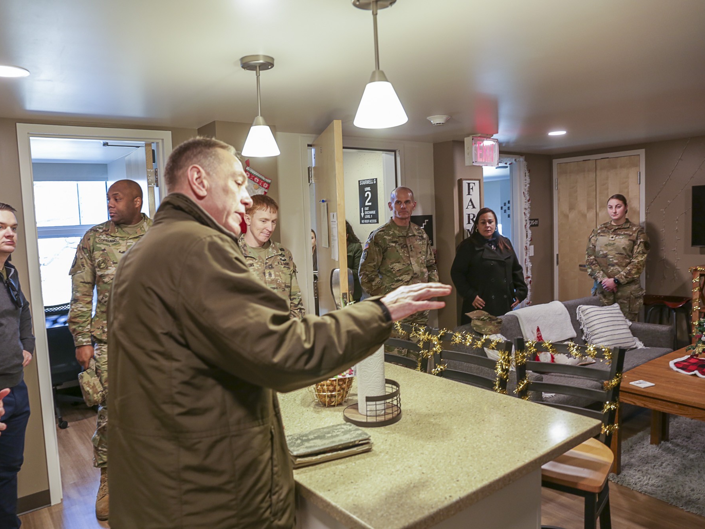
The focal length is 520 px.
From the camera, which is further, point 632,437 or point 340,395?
point 632,437

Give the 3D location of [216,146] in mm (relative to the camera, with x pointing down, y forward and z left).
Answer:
(-258, 1126, 298)

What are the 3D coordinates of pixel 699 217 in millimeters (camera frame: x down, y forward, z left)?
(-483, 5346, -3582)

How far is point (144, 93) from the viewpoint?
8.46 feet

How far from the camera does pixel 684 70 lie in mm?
2639

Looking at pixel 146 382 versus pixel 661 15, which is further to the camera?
pixel 661 15

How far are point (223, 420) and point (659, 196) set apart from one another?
6043 millimetres

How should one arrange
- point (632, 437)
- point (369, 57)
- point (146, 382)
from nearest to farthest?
point (146, 382) → point (369, 57) → point (632, 437)

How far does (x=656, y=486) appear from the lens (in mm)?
2764

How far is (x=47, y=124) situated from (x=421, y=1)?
2.48 meters

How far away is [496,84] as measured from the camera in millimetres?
2762

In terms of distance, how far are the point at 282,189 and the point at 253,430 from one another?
2890mm

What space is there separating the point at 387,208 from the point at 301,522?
427 centimetres

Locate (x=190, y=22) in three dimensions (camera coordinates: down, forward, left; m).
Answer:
(-0.81, 1.73, 0.55)

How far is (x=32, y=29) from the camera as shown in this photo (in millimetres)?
1699

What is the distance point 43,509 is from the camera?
117 inches

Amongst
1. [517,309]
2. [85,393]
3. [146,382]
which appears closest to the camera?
[146,382]

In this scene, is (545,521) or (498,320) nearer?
(545,521)

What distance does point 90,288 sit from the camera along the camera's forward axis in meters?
2.81

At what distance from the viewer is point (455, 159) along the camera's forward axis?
187 inches

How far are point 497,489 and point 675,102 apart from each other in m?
3.34

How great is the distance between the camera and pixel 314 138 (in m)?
3.99

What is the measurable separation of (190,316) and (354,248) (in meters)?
3.83
